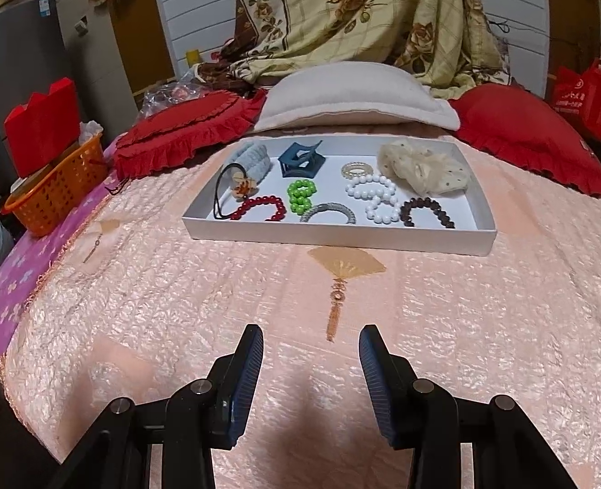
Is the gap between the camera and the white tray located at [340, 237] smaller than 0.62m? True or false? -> true
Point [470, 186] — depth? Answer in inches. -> 11.8in
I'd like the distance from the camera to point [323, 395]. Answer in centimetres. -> 17.2cm
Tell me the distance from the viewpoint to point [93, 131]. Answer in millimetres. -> 523mm
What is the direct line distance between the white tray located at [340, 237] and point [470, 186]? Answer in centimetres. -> 18.6cm
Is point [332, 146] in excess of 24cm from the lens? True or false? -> true
